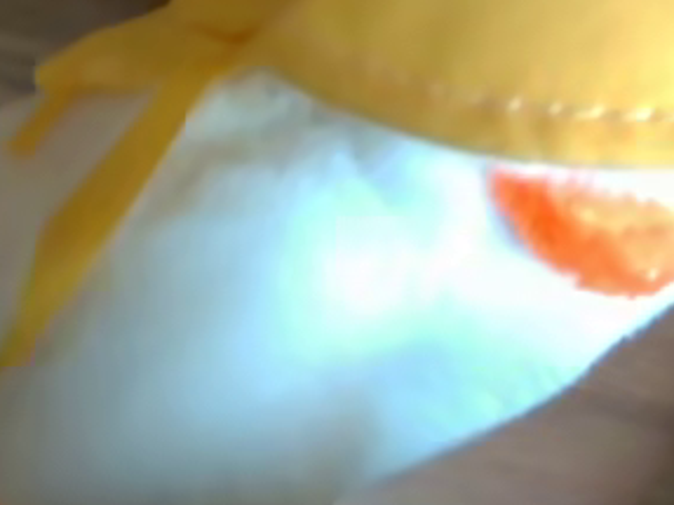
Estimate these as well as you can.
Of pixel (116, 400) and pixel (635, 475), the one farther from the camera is pixel (635, 475).
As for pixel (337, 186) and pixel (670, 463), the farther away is pixel (670, 463).
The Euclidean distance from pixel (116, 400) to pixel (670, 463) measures 24 cm.
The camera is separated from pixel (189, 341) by 7 cm.
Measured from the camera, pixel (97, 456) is 7 cm away.
